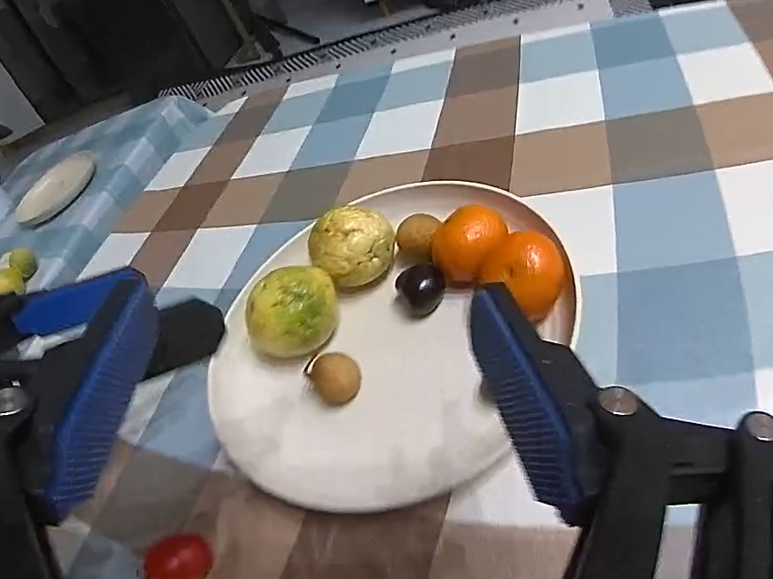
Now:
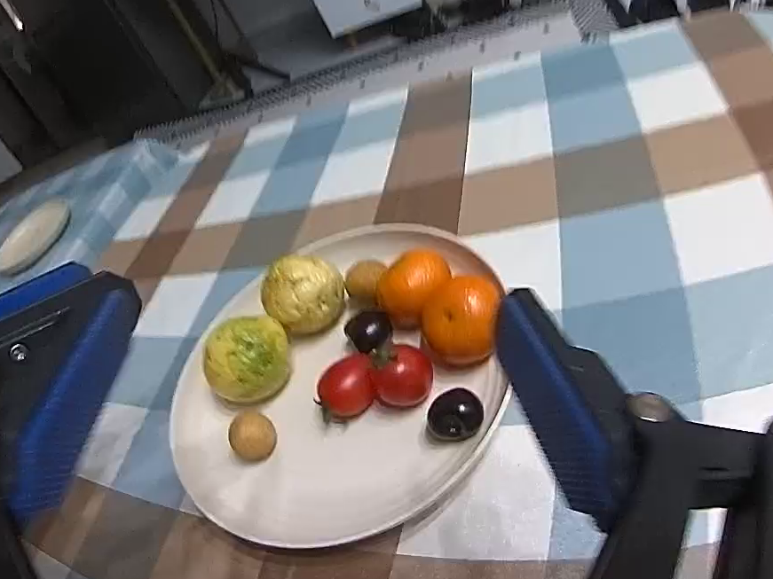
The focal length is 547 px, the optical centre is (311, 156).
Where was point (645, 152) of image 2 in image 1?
[697, 124]
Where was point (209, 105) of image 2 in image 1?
[237, 66]
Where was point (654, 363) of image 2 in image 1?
[706, 332]
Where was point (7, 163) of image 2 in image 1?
[30, 117]
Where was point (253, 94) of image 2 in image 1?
[282, 56]
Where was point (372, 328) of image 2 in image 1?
[425, 283]
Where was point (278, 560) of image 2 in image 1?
[318, 523]
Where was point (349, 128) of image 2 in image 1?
[393, 86]
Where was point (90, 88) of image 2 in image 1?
[116, 45]
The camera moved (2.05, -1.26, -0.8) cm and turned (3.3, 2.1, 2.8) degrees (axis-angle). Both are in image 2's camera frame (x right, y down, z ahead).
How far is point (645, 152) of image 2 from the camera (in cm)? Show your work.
Same point in image 1: (697, 124)
Lens distortion: too large to triangulate
Depth by eye ≈ 30.1 cm
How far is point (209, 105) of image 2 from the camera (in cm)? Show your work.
Same point in image 1: (237, 66)
Lens distortion: small
Without the rotation = (237, 66) rotated by (-3.3, -2.1, -2.8) degrees = (214, 102)
Shift in x = 214 - 209 = 5 px, too small to triangulate
Depth by eye ≈ 228.2 cm
